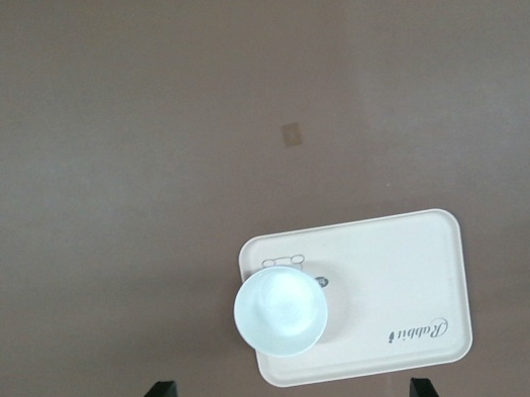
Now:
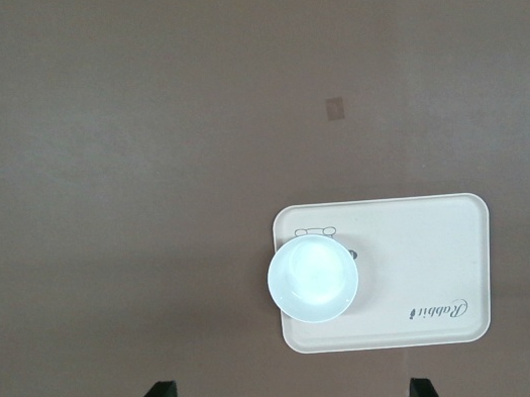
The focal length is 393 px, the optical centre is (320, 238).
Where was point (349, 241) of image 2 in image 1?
[319, 268]
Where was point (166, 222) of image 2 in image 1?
[131, 263]
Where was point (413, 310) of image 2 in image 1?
[392, 333]
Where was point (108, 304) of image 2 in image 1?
[79, 351]
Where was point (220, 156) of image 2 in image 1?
[180, 192]
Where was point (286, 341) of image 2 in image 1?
[263, 376]
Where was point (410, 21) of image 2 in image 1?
[360, 40]
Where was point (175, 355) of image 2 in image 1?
hidden
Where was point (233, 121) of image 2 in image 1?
[190, 156]
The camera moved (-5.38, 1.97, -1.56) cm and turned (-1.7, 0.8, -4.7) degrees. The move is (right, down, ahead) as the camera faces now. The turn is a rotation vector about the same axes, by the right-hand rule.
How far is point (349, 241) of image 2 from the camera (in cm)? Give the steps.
In image 1: (319, 268)
Lens distortion: small
With the camera's turn undone = (319, 268) rotated by (1.7, -0.8, 4.7) degrees = (312, 256)
Disparity in x = 312 - 349 = -37 px
Pixels from centre = 312 - 320 = -8 px
Depth = (focal length · move right - pixels from centre · move ahead) / disparity = (393 · (-5.38) - (-8) · (-1.56)) / (-37) = (-2114.34 - 12.48) / (-37) = -2126.82 / (-37) = 57.5 cm
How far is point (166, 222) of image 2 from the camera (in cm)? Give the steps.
In image 1: (131, 263)
Lens distortion: small
With the camera's turn undone = (131, 263) rotated by (1.7, -0.8, 4.7) degrees = (123, 236)
Disparity in x = 123 - 166 = -43 px
Pixels from centre = 123 - 320 = -197 px
Depth = (focal length · move right - pixels from centre · move ahead) / disparity = (393 · (-5.38) - (-197) · (-1.56)) / (-43) = (-2114.34 - 307.32) / (-43) = -2421.66 / (-43) = 56.3 cm
